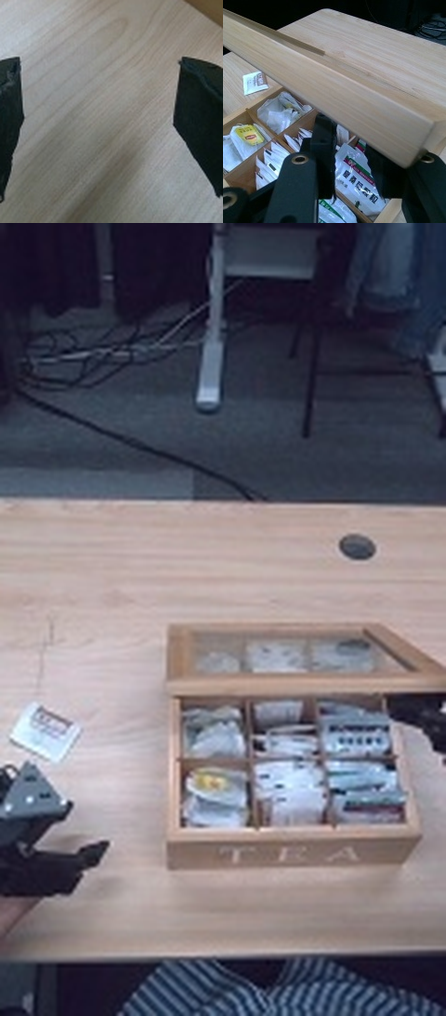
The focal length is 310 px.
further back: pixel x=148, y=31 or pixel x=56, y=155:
Pixel x=148, y=31.
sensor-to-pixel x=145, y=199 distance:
12.1 cm.
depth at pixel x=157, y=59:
14.1 cm.
